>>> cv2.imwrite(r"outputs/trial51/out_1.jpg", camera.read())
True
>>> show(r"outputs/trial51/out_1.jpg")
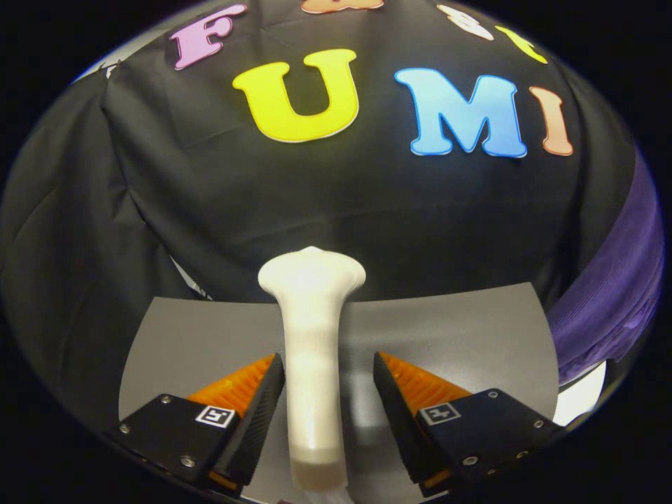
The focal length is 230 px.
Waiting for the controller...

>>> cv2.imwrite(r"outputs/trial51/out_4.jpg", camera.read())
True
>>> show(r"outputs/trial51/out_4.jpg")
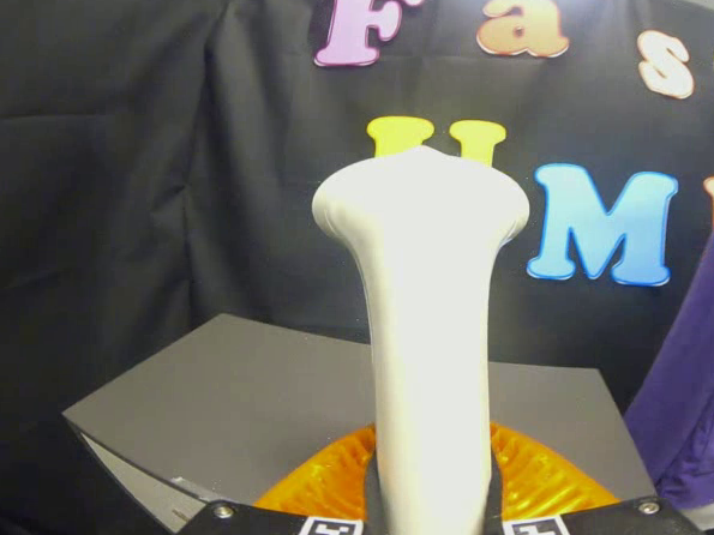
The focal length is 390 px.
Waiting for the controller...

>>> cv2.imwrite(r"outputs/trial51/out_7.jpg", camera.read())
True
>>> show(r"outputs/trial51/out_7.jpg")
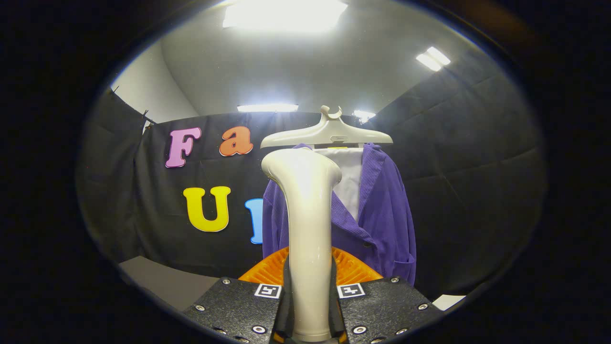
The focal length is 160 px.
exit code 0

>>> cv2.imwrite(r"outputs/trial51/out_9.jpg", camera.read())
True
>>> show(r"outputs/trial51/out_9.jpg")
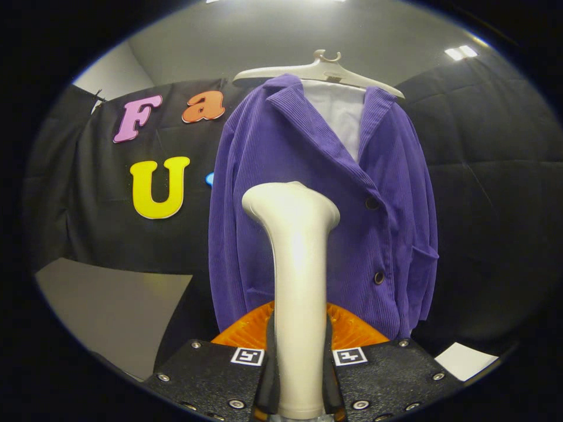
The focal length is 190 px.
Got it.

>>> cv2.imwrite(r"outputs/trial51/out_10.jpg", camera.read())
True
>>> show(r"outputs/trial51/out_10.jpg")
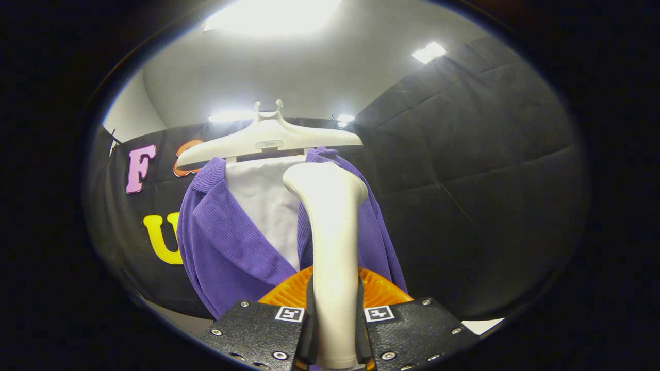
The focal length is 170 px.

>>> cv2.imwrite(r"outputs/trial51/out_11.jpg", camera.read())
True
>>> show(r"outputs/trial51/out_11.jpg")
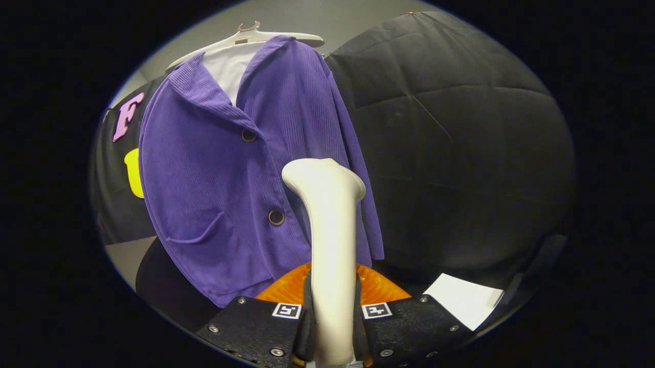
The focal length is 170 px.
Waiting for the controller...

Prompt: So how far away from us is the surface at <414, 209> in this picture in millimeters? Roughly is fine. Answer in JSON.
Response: {"value_mm": 648}

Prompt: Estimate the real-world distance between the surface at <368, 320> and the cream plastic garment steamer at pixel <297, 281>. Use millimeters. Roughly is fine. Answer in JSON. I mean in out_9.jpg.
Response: {"value_mm": 241}

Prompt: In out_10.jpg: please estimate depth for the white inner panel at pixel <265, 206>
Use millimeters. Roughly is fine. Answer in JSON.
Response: {"value_mm": 254}

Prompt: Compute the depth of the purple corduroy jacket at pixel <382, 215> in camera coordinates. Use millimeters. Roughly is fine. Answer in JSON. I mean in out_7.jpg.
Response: {"value_mm": 336}

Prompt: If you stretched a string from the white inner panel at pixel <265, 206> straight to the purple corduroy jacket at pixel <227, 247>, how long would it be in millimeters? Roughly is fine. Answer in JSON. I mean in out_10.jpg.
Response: {"value_mm": 99}

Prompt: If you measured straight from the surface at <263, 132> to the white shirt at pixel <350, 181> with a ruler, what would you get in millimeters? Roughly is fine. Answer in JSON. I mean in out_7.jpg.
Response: {"value_mm": 879}

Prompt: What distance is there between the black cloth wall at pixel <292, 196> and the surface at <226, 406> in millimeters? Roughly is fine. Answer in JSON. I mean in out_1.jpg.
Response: {"value_mm": 630}

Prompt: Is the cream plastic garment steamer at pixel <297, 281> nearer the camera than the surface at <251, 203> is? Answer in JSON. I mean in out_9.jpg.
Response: {"value": true}

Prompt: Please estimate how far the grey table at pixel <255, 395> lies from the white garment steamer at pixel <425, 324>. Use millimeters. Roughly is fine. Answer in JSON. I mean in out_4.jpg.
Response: {"value_mm": 333}

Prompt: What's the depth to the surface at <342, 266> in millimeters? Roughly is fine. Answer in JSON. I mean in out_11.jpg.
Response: {"value_mm": 105}

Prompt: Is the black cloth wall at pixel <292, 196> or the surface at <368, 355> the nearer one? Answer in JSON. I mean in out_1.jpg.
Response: {"value": "surface at <368, 355>"}

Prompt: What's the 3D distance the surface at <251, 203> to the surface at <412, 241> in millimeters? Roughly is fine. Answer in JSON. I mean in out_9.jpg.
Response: {"value_mm": 262}

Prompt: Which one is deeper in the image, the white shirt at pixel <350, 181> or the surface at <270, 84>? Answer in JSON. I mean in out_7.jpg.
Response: {"value": "surface at <270, 84>"}

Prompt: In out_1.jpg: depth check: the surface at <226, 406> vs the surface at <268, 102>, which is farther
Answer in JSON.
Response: {"value": "surface at <268, 102>"}

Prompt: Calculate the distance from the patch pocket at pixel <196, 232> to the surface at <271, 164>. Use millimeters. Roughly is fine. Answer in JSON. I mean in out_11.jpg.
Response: {"value_mm": 152}

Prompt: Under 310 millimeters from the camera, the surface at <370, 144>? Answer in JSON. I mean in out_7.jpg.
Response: {"value": false}

